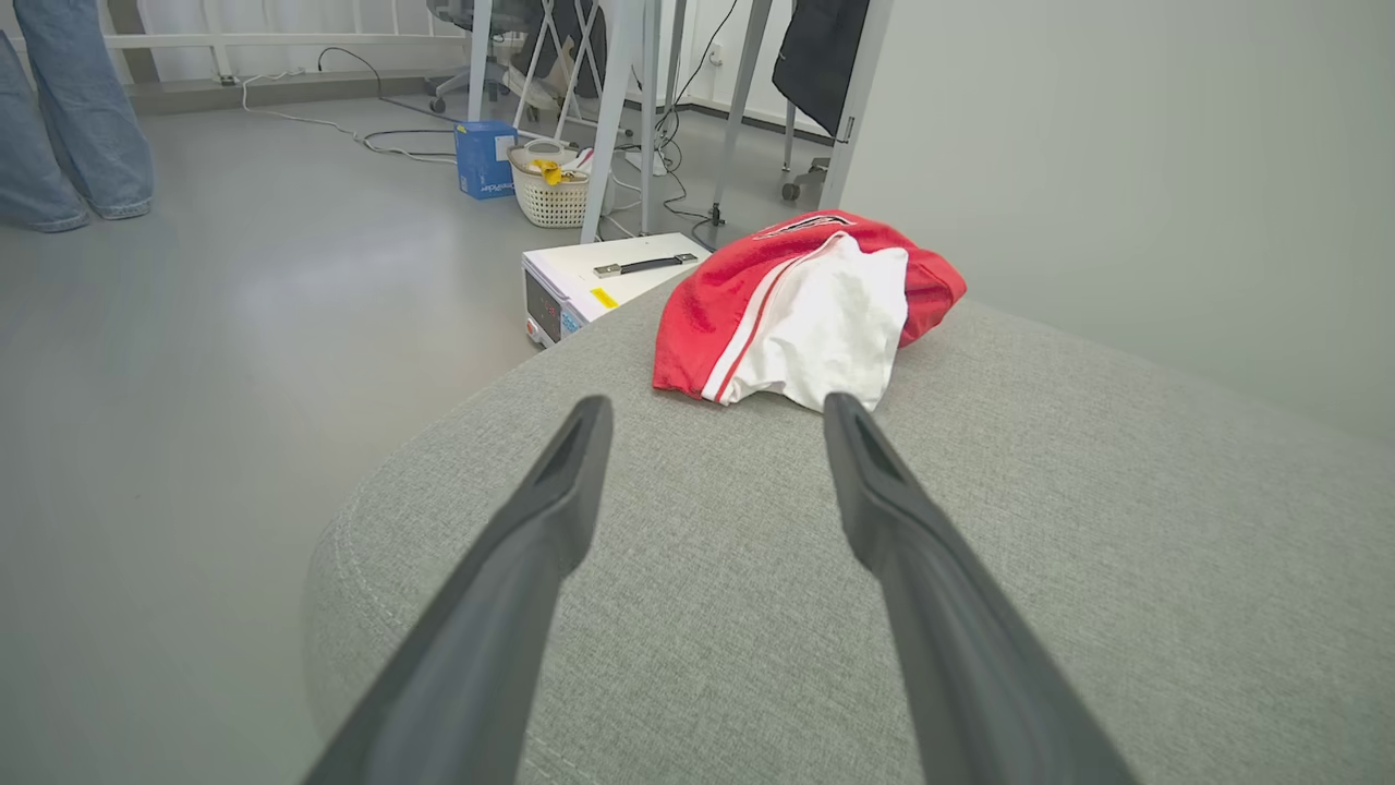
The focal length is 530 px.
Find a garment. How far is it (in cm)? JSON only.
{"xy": [797, 312], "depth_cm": 29.5}
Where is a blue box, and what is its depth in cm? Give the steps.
Pixel: (486, 140)
Edge pixels: (485, 121), (489, 197)
Size in pixels = sqrt((489 - 485)^2 + (197 - 121)^2) = 76 px
Physical size ≈ 19.1 cm
Depth = focal length * physical size / size in pixels = 530 * 19.1 / 76 = 133.2 cm
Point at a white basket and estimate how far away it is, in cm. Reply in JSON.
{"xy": [554, 203], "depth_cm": 128.7}
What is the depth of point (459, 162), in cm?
143.4
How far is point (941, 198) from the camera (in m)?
0.665
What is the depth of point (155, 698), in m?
0.484
